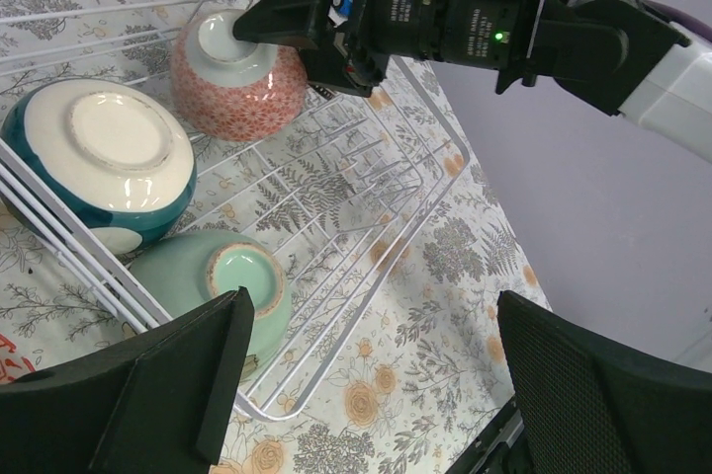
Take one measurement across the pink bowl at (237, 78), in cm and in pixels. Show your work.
True span ≈ 8.9 cm
Edge pixels: (197, 129), (260, 45)
Apparent span = √((260 - 197)² + (129 - 45)²) = 105 px
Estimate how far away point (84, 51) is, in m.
0.35
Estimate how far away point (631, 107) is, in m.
0.27
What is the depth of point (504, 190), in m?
0.86
